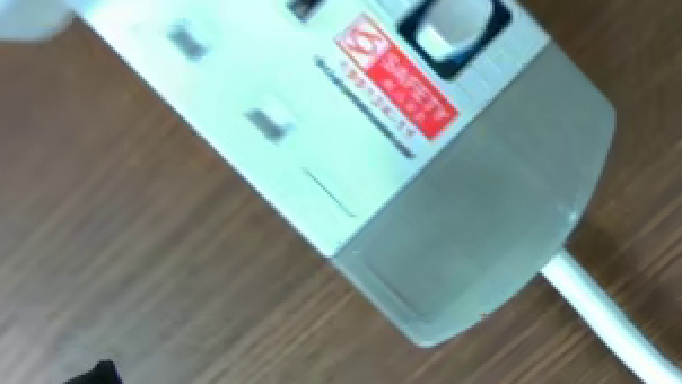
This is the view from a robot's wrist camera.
Which one's nearer, pixel 215,328 or pixel 387,186?
Looks like pixel 387,186.

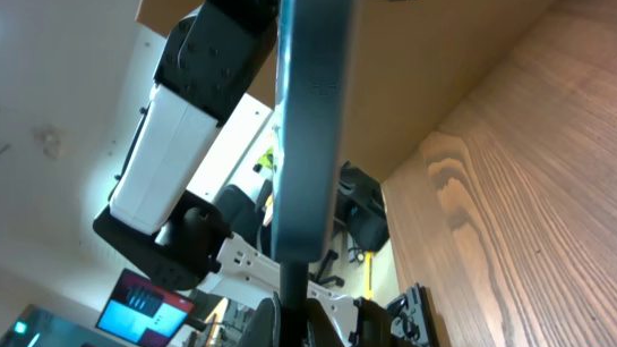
Which one's nearer, pixel 180,81 or pixel 393,2?
Looks like pixel 180,81.

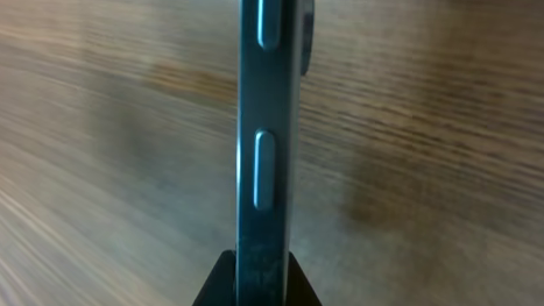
Which one's nearer, pixel 432,240 or pixel 185,216?
Looks like pixel 432,240.

